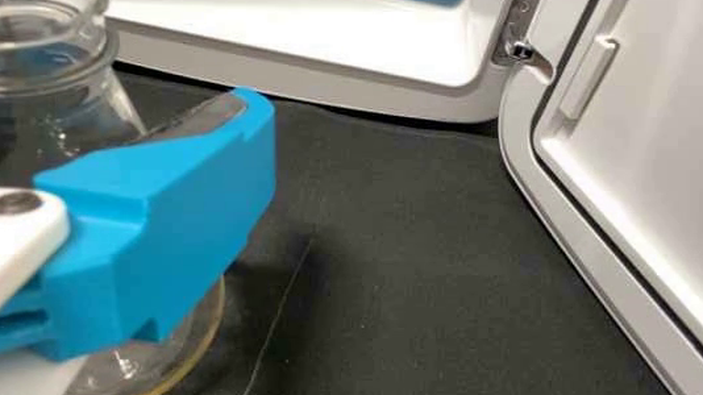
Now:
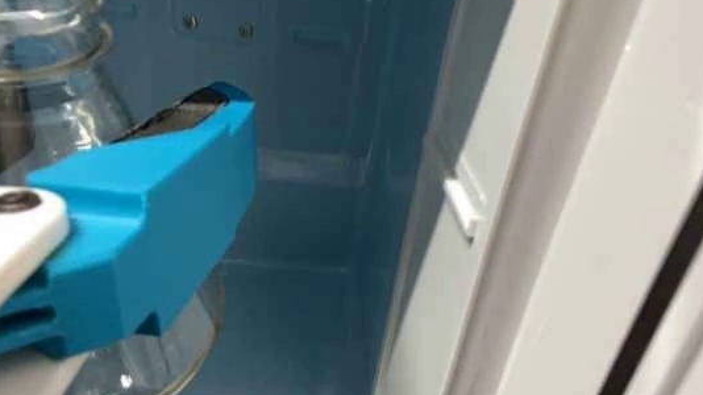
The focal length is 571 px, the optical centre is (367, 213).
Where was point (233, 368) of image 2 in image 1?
out of view
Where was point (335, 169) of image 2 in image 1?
out of view
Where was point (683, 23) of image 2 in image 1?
out of view
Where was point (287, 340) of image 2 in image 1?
out of view
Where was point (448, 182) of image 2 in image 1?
out of view
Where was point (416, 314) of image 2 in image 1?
out of view
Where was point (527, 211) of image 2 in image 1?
out of view
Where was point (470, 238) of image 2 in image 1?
out of view
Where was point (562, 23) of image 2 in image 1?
out of view
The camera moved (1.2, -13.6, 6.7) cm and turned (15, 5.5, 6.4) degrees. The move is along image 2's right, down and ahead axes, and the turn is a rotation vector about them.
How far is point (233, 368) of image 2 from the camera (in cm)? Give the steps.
Same point in image 1: out of view, so can't triangulate
Depth ≈ 31.2 cm
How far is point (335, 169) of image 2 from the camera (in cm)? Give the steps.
Same point in image 1: out of view, so can't triangulate
Depth ≈ 36.6 cm
